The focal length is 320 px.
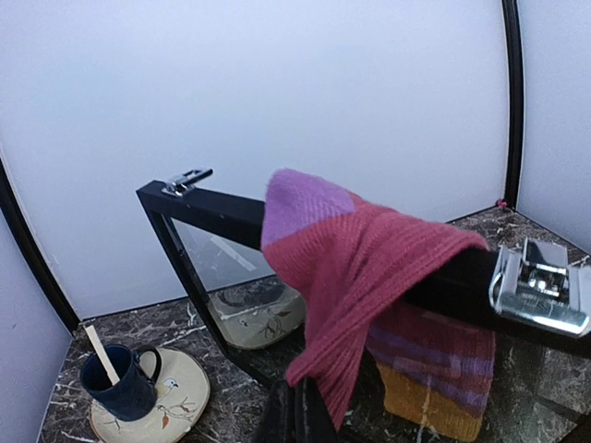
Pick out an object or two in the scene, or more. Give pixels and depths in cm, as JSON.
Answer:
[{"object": "magenta-pink knitted sock", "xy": [369, 268], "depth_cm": 9.3}, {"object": "open black case", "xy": [212, 208], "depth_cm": 18.4}]

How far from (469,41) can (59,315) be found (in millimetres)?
1130

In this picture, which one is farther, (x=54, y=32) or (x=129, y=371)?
(x=54, y=32)

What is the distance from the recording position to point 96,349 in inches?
14.79

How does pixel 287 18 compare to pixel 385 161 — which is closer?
pixel 287 18

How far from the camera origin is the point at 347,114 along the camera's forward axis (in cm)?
57.8

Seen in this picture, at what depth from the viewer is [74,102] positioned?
45.2 centimetres

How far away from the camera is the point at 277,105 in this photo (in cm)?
54.3

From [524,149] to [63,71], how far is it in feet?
3.52

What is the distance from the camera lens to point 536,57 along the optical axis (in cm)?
53.1

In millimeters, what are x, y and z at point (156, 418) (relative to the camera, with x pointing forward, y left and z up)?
(360, 184, -274)

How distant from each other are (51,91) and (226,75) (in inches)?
13.04

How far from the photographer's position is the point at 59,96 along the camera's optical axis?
43.8 cm

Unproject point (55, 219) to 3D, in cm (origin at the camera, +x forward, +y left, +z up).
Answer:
(52.7, 47.2, 0.7)

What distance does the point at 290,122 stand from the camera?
561 millimetres

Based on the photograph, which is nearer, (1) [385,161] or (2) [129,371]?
(2) [129,371]

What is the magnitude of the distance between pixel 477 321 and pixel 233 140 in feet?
1.72

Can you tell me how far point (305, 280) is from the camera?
120 millimetres
